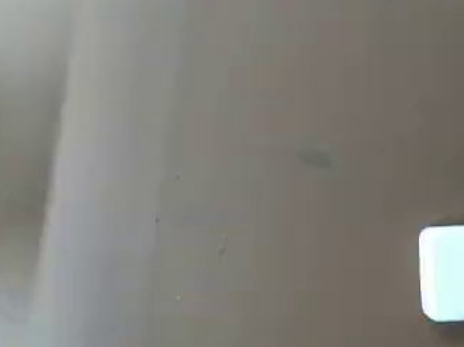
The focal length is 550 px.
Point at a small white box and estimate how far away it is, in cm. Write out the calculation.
Pixel: (456, 263)
Endpoints: (457, 225), (457, 321)
Size in pixels = 321 - 225 = 96 px
Actual size ≈ 10.9 cm
Distance from the camera = focal length × actual size / size in pixels = 550 × 10.9 / 96 = 62.4 cm
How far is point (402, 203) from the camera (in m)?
0.653
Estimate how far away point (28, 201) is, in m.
0.637
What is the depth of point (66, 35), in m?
0.644
